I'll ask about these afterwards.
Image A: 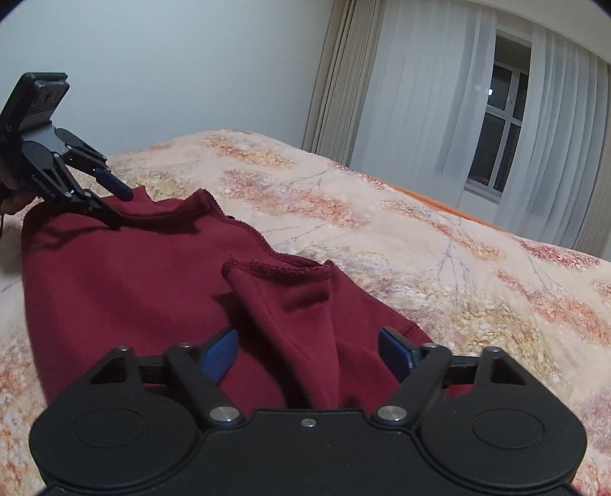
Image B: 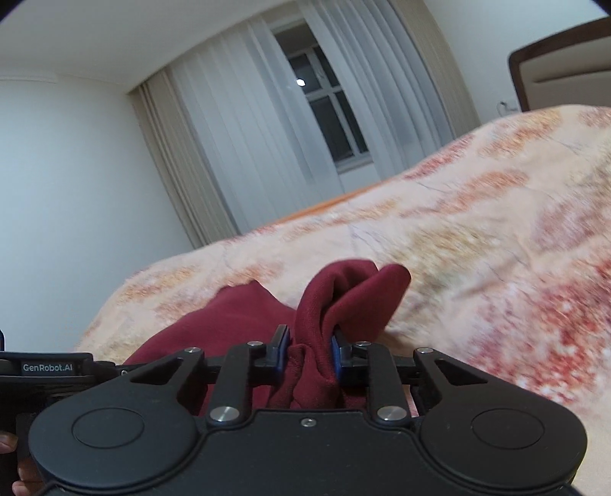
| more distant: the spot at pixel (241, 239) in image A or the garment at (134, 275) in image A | spot at pixel (241, 239) in image A |
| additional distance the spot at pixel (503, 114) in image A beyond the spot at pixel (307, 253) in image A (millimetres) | 2000 |
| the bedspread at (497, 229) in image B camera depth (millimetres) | 322 |
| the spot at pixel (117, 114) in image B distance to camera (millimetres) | 2113 |
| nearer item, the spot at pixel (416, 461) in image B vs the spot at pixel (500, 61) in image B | spot at pixel (416, 461) in image B |
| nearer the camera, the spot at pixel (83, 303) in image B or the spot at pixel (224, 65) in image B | spot at pixel (83, 303) in image B |
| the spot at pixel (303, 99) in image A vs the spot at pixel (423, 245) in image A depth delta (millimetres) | 2103 |
